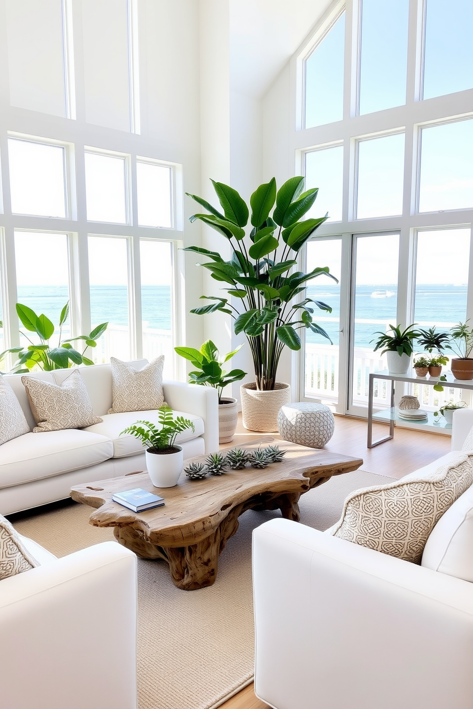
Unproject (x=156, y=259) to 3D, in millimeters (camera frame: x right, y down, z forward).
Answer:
(-866, -1031, 5812)

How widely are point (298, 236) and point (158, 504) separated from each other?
321 centimetres

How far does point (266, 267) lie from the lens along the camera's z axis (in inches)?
225

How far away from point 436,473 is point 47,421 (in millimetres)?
2737

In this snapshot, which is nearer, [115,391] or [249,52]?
[115,391]

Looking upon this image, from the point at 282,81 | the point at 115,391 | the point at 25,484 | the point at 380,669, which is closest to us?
the point at 380,669

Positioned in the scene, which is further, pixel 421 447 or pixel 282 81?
pixel 282 81

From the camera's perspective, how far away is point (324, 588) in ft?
4.79

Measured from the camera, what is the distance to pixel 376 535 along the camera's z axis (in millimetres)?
1498

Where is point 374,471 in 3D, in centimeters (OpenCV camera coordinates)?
(105, 90, 411)

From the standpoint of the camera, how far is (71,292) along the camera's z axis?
5094 mm

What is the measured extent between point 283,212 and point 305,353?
1787mm

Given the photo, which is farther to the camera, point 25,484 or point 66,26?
point 66,26

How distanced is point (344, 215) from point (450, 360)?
6.06 ft

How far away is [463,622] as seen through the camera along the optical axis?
1.21 m

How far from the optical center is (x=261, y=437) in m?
5.07

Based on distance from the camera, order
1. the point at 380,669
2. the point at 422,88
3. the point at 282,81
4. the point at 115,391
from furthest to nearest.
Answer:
1. the point at 282,81
2. the point at 422,88
3. the point at 115,391
4. the point at 380,669

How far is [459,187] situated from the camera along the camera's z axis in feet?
15.9

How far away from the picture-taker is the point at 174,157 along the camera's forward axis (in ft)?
18.9

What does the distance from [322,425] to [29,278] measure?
2.87 metres

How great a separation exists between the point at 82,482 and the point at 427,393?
349 centimetres

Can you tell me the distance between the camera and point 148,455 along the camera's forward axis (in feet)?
8.67

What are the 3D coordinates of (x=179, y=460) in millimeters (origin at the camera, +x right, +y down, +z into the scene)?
(-278, 520, 2643)
